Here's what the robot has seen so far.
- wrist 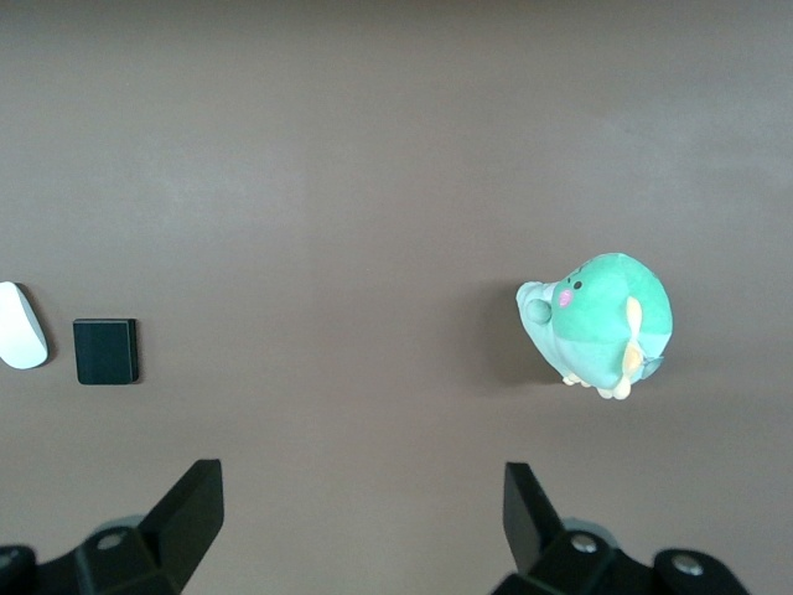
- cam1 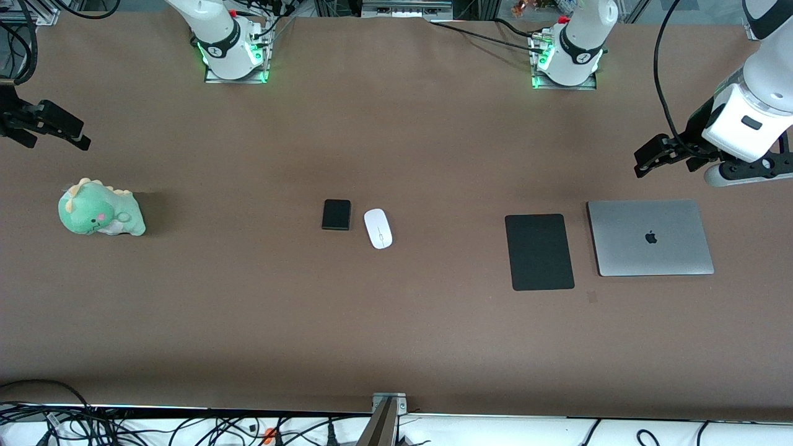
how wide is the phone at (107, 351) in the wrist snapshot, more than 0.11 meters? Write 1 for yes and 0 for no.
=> 0
